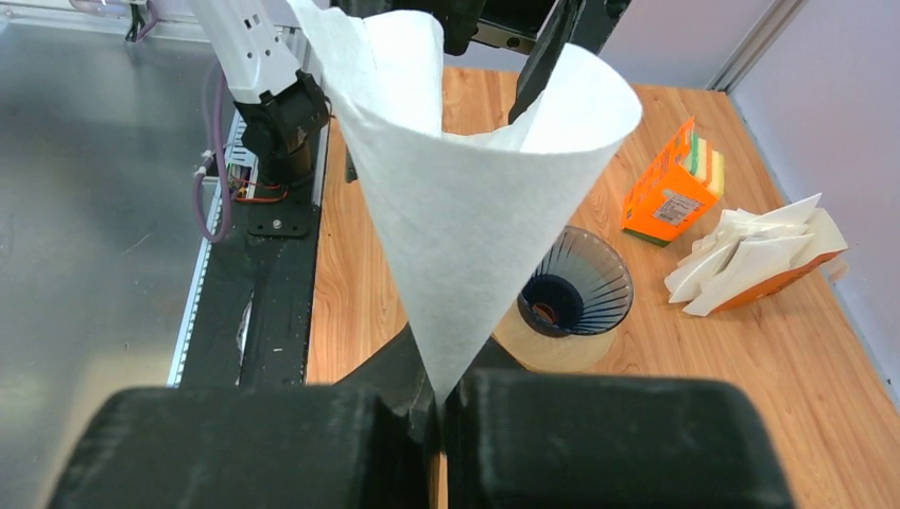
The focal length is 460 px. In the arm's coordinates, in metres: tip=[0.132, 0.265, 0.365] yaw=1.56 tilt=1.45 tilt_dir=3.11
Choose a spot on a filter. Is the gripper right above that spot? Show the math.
Filter: at (554, 331)
Where the gripper would land: (374, 463)
Error right in the picture ~ 0.128 m
Error up in the picture ~ 0.078 m
Picture right, in the arm's axes = (cos(yaw), sin(yaw)) = (cos(1.56), sin(1.56)) = (0.011, 1.000)
Picture up, in the arm's axes = (-sin(yaw), cos(yaw)) = (-1.000, 0.011)
Move = error right * picture right + error up * picture up = 0.128 * (0.011, 1.000) + 0.078 * (-1.000, 0.011) = (-0.077, 0.129) m
Target = tip + move = (0.132, 0.265) + (-0.077, 0.129) = (0.055, 0.394) m
Distance to move = sqrt((-0.077)**2 + 0.129**2) = 0.150 m
Lined up (within 0.02 m)? 0.150 >= 0.02, so no
